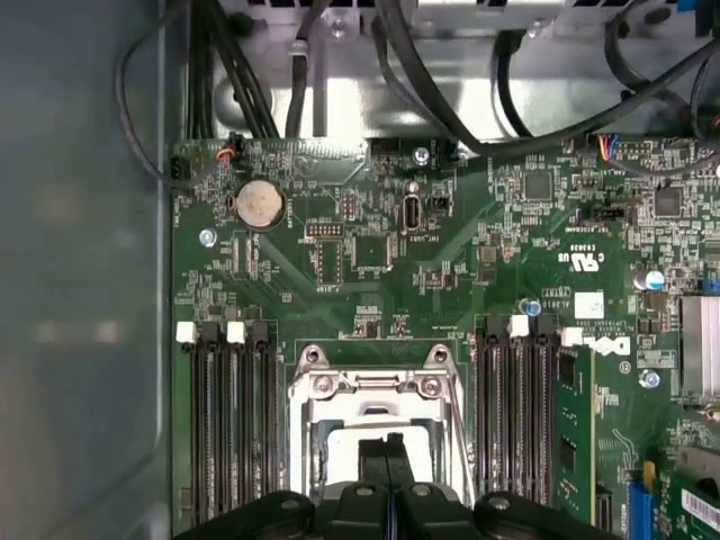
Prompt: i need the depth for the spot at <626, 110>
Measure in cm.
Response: The depth is 18.4 cm.

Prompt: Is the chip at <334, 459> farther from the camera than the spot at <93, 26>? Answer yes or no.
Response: Yes

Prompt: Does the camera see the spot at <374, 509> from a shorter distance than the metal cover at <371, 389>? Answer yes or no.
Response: Yes

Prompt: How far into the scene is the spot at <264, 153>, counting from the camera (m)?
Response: 0.198 m from the camera.

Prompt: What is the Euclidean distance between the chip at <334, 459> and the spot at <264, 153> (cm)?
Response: Straight line: 13.6 cm.

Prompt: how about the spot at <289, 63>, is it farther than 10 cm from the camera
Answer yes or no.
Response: Yes

